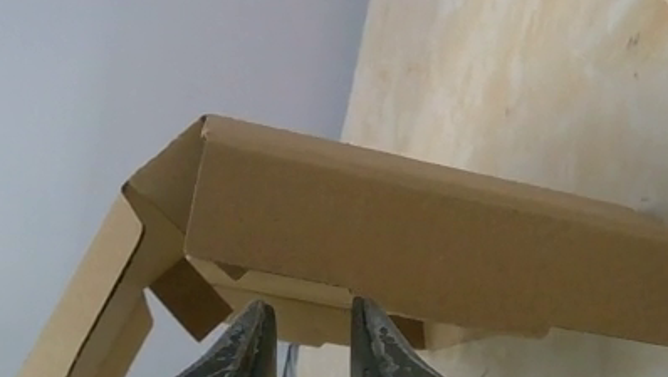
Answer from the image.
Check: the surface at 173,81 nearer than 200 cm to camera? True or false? True.
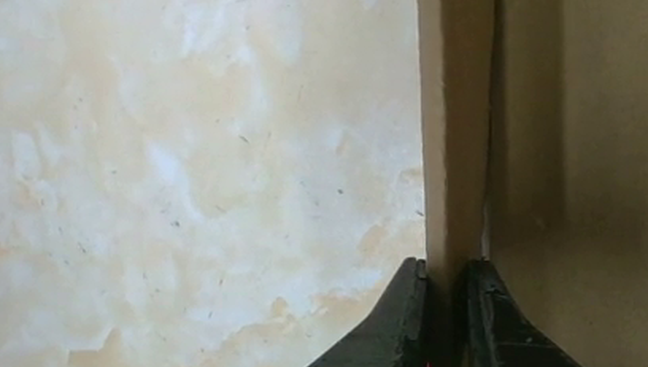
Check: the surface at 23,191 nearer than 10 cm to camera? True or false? False.
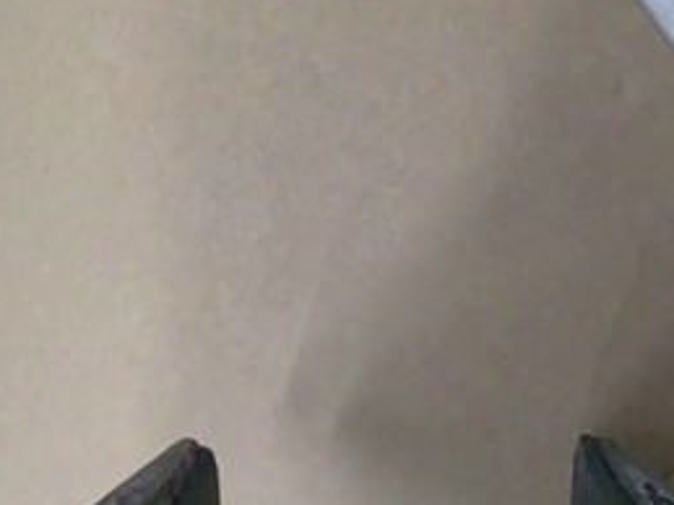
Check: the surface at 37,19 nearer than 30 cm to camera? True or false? True.
